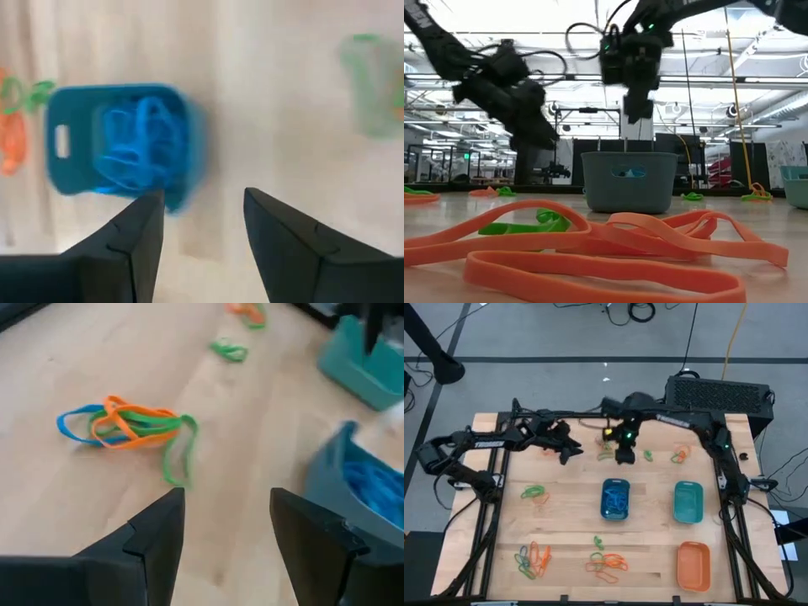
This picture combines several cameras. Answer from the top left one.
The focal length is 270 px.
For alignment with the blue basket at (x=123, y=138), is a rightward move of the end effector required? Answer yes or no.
no

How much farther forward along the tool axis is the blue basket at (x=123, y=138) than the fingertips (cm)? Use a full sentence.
Only counting the approach direction, the blue basket at (x=123, y=138) is forward of the fingertip plane by 15.1 centimeters.

